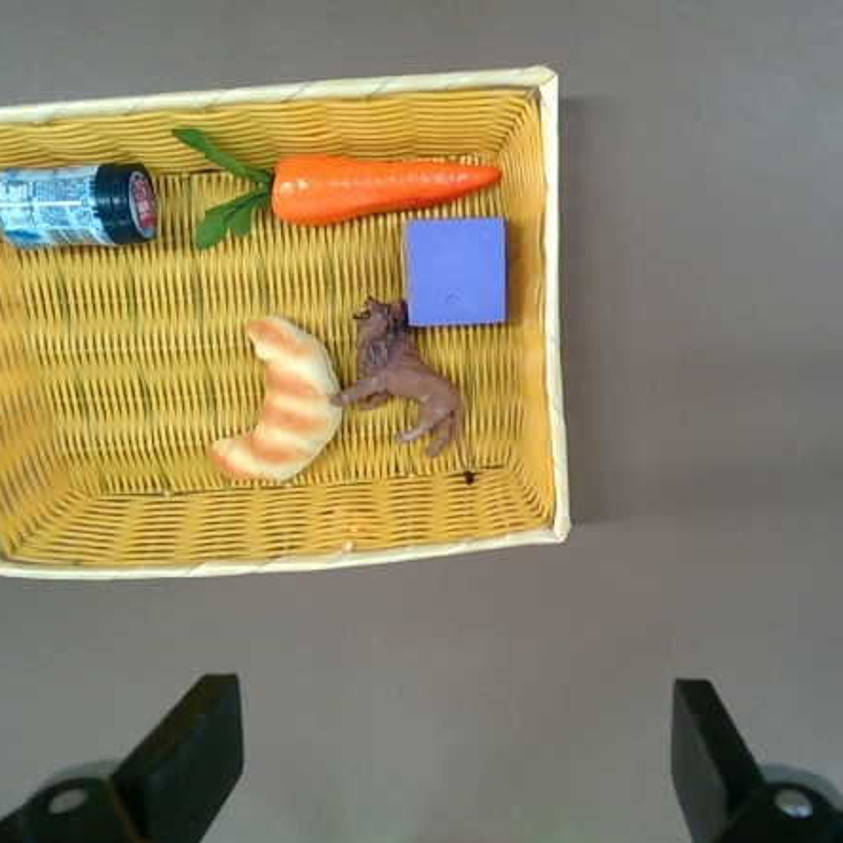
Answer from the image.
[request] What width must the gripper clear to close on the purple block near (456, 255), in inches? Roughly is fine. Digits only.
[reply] 2
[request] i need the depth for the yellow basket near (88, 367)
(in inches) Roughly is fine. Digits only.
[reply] 20
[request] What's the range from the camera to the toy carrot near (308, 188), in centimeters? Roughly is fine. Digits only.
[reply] 45
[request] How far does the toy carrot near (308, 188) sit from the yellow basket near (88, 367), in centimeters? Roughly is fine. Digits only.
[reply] 21
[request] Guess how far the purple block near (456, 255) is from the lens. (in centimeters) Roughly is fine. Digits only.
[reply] 44
